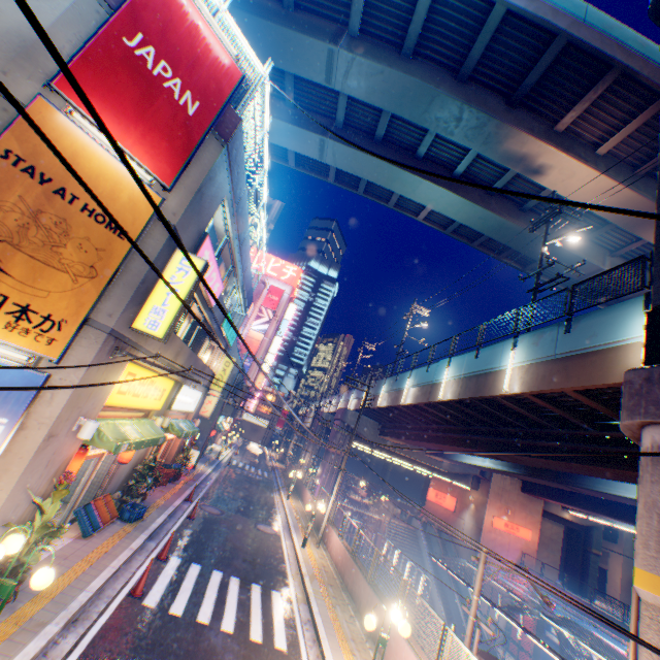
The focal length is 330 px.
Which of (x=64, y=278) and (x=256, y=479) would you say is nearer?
(x=64, y=278)

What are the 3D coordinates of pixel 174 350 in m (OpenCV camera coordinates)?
(-5.84, 0.76, 12.41)

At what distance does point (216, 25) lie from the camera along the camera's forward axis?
8.70m

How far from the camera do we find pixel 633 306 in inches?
366

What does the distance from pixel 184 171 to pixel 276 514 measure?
21.5m

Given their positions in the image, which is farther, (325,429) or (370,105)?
(325,429)

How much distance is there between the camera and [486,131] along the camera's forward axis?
701 inches

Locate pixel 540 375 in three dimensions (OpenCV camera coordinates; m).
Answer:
(7.42, 1.61, 11.61)

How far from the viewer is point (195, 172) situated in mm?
8867

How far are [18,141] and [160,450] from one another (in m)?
15.9

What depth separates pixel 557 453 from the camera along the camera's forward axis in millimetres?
4285

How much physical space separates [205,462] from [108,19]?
2935 cm

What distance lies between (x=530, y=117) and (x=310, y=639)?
24788 mm

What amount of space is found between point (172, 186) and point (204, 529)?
1443 cm

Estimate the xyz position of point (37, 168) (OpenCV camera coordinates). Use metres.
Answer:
(-5.53, -3.05, 6.24)

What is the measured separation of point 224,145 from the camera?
9.46m

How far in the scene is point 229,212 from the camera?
12062 millimetres

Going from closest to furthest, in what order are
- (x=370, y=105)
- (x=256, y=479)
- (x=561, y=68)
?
(x=561, y=68)
(x=370, y=105)
(x=256, y=479)

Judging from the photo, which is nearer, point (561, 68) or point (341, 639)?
point (341, 639)

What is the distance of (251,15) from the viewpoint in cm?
1677

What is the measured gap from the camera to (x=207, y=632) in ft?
27.8

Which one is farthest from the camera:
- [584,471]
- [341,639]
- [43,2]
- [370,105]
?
[370,105]

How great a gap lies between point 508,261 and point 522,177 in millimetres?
9078
